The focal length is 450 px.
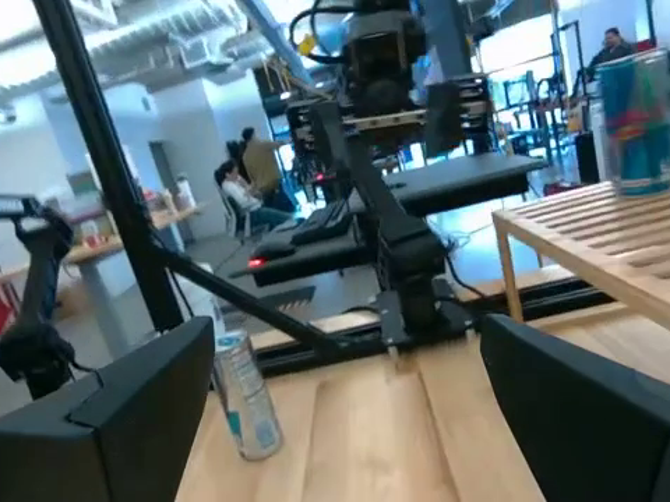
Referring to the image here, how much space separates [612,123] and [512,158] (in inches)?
27.38

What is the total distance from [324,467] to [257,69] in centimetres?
536.8

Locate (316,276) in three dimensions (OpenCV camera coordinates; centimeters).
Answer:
(-4.9, 6.5, 113.8)

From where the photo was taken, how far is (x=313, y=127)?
1.380 ft

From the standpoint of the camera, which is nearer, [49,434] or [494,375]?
[49,434]

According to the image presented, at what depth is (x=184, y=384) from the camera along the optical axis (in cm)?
8.5

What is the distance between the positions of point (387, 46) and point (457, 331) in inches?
14.80

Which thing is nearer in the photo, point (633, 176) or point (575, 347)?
point (575, 347)

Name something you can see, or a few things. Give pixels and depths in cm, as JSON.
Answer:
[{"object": "shelf", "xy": [649, 251], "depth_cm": 33.1}]

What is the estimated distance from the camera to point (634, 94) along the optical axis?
43.3cm

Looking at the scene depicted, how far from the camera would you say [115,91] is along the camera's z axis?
4.96 m

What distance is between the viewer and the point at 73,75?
0.57 m

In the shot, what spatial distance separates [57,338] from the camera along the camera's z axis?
2.251 feet

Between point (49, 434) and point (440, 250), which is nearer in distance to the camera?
point (49, 434)

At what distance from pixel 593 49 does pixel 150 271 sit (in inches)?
199.94

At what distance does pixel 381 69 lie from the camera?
41.5cm

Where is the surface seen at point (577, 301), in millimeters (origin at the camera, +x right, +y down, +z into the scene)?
(320, 68, 617)

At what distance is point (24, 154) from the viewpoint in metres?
4.49
